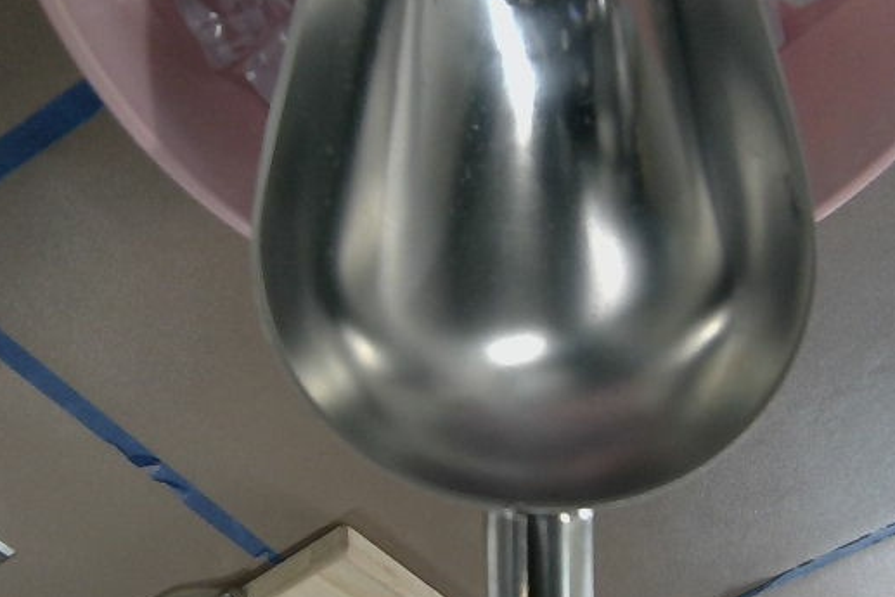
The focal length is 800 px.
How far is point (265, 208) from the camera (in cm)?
13.7
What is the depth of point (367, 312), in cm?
12.7
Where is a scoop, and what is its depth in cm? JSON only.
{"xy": [535, 224], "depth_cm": 12.2}
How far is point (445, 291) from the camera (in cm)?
12.3
